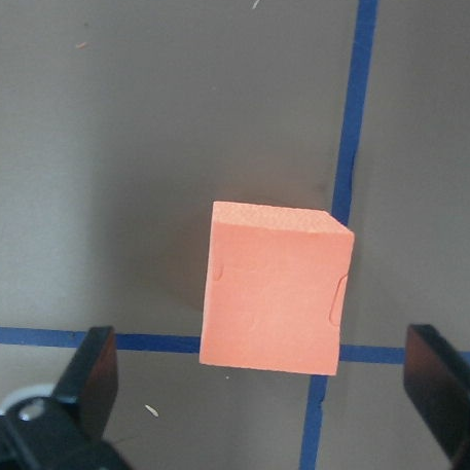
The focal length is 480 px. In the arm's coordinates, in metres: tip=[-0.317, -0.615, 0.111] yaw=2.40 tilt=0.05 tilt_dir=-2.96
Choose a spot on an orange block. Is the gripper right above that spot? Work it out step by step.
Orange block: pixel (277, 288)
Where the gripper would land: (251, 297)
Gap right in the picture ≈ 0.011 m
Gap up in the picture ≈ 0.004 m
Picture right, in the arm's axes = (cos(yaw), sin(yaw)) = (cos(2.40), sin(2.40)) = (-0.737, 0.675)
Picture up, in the arm's axes = (-sin(yaw), cos(yaw)) = (-0.675, -0.737)
Move = gap right × picture right + gap up × picture up = 0.011 × (-0.737, 0.675) + 0.004 × (-0.675, -0.737) = (-0.011, 0.004) m
Goal = tip + move = (-0.317, -0.615) + (-0.011, 0.004) = (-0.328, -0.611) m
Length of the move = √((-0.011)² + 0.004²) = 0.012 m
Lined up (within 0.02 m)? 0.012 < 0.02, so yes
